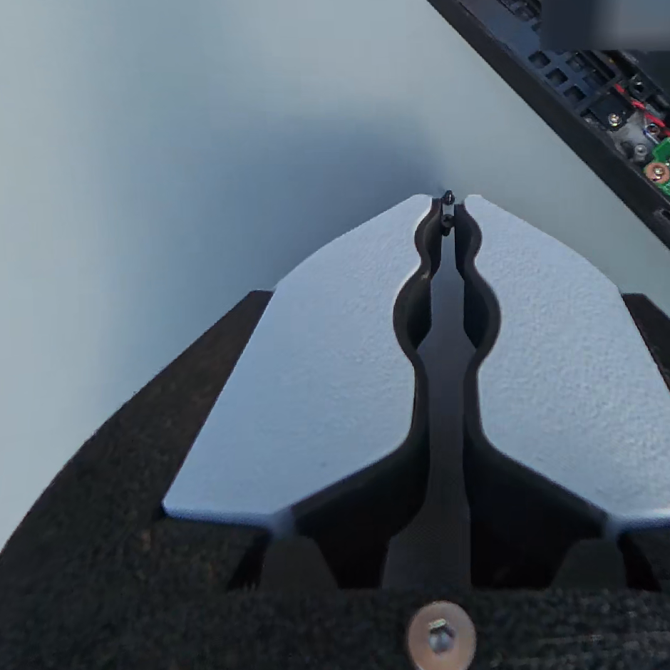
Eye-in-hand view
**Question:** What's the range from the camera to the opened laptop located at (637,155) (centimeters)? Format: JSON
**Answer:** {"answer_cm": 14.7}

**Question:** If I'm looking through this camera, how far away is the point at (65,199) (centimeters)? Format: JSON
**Answer:** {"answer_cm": 17.7}

**Question:** Distance of the point at (139,187) from the lens (centimeters)? Format: JSON
**Answer:** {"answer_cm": 17.5}

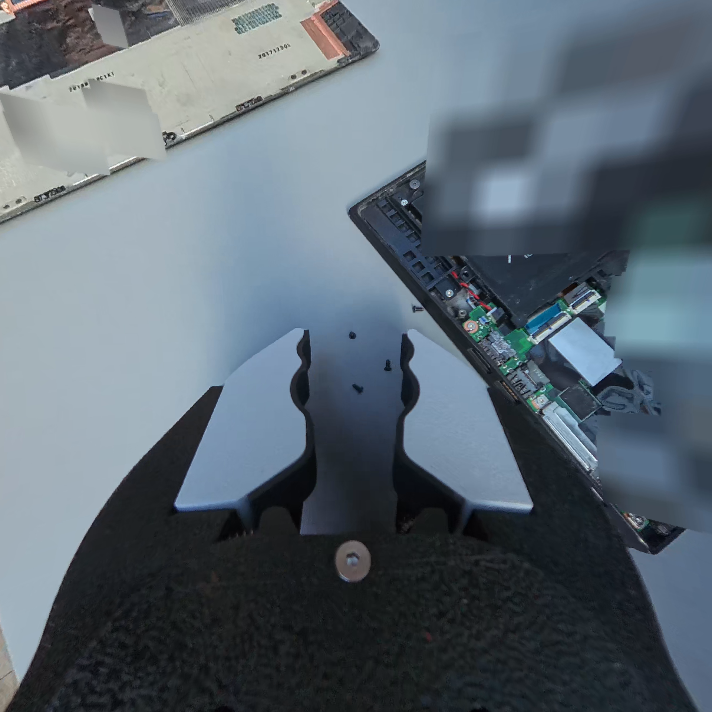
**Question:** What's the range from the camera to the grey table located at (154,308) (centimeters)? Format: JSON
**Answer:** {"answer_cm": 17.1}

**Question:** If I'm looking through this camera, how far away is the single screw located at (417,307) (centimeters)? Format: JSON
**Answer:** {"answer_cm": 16.3}

**Question:** Distance of the point at (223,705) from the lens (centimeters)? Format: JSON
**Answer:** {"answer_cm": 3.6}

